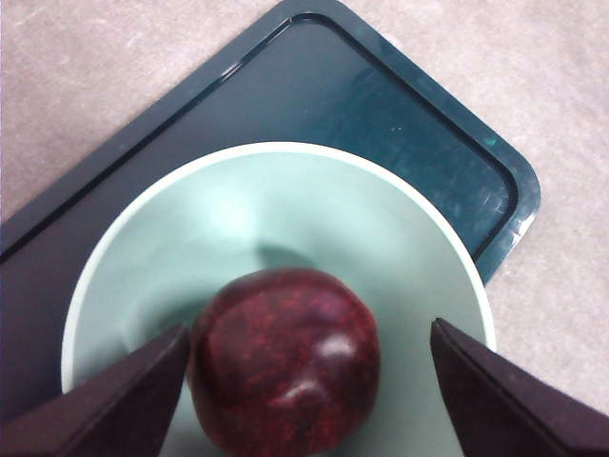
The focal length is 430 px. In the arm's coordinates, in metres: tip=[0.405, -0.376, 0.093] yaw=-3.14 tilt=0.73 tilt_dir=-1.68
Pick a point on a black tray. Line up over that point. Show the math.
Black tray: pixel (309, 75)
Going straight down, the gripper lands at: (315, 333)
Offset right in the picture ≈ 0.003 m
Offset up in the picture ≈ 0.131 m
Picture right, in the arm's axes = (cos(yaw), sin(yaw)) = (cos(-3.14), sin(-3.14)) = (-1.000, -0.002)
Picture up, in the arm's axes = (-sin(yaw), cos(yaw)) = (0.002, -1.000)
Move = offset right · picture right + offset up · picture up = 0.003 · (-1.000, -0.002) + 0.131 · (0.002, -1.000) = (-0.003, -0.131) m
Target = tip + move = (0.405, -0.376) + (-0.003, -0.131) = (0.402, -0.507) m
Distance to move = √((-0.003)² + (-0.131)²) = 0.131 m
Lined up before the move (within 0.02 m)? 0.131 ≥ 0.02, so no
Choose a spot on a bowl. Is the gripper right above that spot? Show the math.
Bowl: pixel (248, 208)
Going straight down, the gripper lands at: (315, 333)
Offset right in the picture ≈ -0.022 m
Offset up in the picture ≈ 0.049 m
Picture right, in the arm's axes = (cos(yaw), sin(yaw)) = (cos(-3.14), sin(-3.14)) = (-1.000, -0.002)
Picture up, in the arm's axes = (-sin(yaw), cos(yaw)) = (0.002, -1.000)
Move = offset right · picture right + offset up · picture up = -0.022 · (-1.000, -0.002) + 0.049 · (0.002, -1.000) = (0.022, -0.049) m
Target = tip + move = (0.405, -0.376) + (0.022, -0.049) = (0.427, -0.425) m
Distance to move = √(0.022² + (-0.049)²) = 0.054 m
Lined up (within 0.02 m)? 0.054 ≥ 0.02, so no
